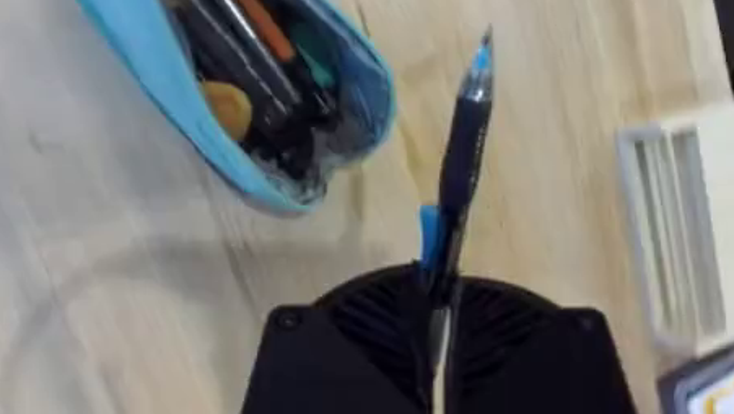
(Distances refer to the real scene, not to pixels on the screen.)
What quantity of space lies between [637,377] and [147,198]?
0.410 metres

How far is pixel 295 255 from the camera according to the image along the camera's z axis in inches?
15.92

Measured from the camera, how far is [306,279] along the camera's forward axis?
407 millimetres

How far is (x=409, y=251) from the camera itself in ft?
1.400

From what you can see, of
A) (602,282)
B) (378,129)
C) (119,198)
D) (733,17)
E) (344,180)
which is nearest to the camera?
(378,129)

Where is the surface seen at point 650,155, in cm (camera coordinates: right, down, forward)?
(23.0, -4.2, 46.5)

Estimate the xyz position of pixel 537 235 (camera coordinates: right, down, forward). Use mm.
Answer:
(134, 22, 457)

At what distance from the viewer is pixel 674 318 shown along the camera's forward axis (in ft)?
1.550

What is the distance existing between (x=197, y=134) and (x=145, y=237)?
10.7 cm

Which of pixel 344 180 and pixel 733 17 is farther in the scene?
pixel 733 17

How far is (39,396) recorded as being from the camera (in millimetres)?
365

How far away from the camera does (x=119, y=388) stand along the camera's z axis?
1.237ft

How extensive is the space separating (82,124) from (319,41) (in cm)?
14.6

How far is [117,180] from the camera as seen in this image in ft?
1.230

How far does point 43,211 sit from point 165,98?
10.9cm

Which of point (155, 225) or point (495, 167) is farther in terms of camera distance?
point (495, 167)

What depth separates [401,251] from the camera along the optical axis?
425 mm

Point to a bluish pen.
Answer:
[456,189]
